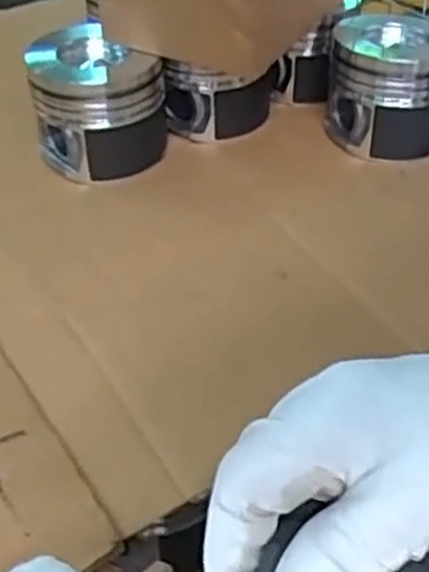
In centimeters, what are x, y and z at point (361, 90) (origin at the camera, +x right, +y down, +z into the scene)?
(12.5, -16.6, 66.3)

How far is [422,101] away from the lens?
662mm

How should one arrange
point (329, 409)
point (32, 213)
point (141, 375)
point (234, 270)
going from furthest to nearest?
point (32, 213) > point (234, 270) > point (141, 375) > point (329, 409)

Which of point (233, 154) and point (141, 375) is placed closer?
point (141, 375)

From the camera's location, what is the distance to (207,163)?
0.681 meters

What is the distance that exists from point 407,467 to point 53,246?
423 millimetres

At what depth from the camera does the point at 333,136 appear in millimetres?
717

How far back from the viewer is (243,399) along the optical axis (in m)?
0.508

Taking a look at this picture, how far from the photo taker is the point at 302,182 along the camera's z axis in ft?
2.132

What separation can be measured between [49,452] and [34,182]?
28.5cm

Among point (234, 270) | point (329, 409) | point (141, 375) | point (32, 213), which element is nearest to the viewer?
point (329, 409)

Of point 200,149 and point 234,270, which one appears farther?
point 200,149

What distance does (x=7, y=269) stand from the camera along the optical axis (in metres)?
0.596

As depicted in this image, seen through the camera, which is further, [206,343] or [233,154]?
[233,154]

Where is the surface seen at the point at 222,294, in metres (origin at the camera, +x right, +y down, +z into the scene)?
(0.006, 0.005, 0.571)

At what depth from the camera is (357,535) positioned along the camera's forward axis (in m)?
0.249

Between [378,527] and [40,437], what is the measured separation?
27.9cm

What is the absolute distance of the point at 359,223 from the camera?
0.621 metres

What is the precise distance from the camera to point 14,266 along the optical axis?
0.599 metres

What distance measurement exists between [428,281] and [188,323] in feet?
0.594

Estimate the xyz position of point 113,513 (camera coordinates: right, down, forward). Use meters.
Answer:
(-0.053, 0.120, 0.449)

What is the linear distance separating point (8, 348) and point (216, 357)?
133mm

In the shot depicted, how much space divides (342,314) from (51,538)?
0.781ft
